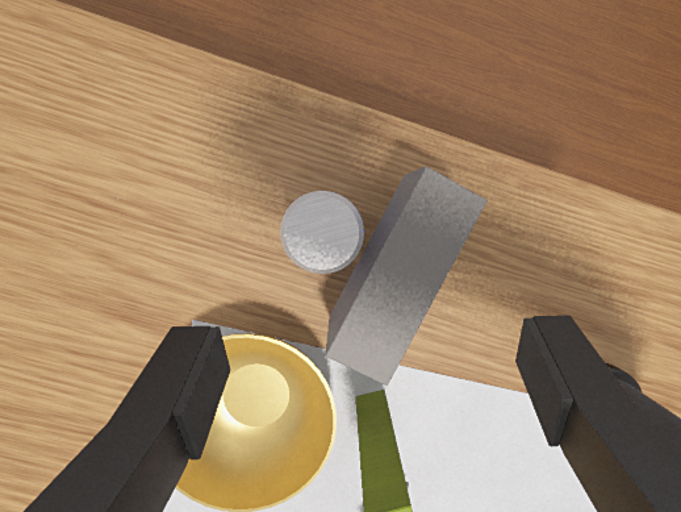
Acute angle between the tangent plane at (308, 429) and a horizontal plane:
51°
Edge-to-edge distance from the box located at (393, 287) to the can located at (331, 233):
1.4 cm
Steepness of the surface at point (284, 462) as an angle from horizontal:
57°
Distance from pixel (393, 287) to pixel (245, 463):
26.6 cm
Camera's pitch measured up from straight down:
7°
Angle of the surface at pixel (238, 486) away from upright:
23°
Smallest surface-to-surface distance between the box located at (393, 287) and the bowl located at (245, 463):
2.8 cm
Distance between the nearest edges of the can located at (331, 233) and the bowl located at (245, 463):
7.8 cm
